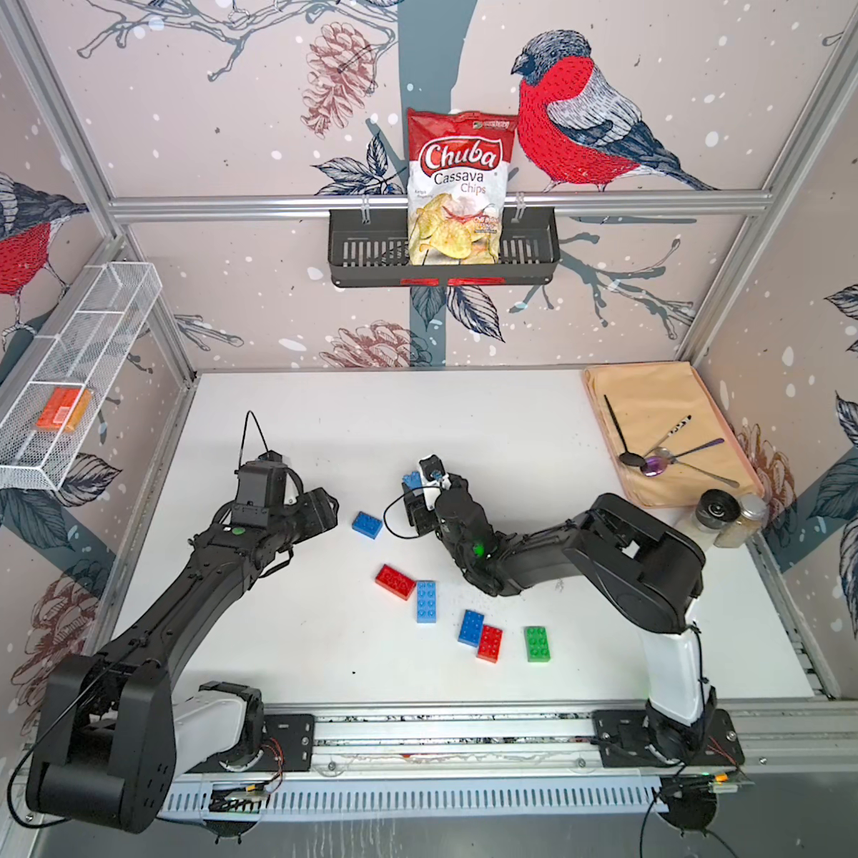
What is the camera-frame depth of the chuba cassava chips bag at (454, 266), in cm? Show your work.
Edge pixels: (412, 266), (497, 267)
True size ≈ 14.9 cm
Apparent size = √((497 - 412)² + (267 - 266)²) = 85 px
Focal length ≈ 520 px
Distance from the camera = focal length × true size / apparent size = 520 × 14.9 / 85 = 91.2 cm
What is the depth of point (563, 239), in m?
1.05
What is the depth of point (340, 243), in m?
0.96
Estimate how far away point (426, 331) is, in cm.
121.6
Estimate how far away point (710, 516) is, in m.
0.85
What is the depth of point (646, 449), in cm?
107.2
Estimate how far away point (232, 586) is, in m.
0.57
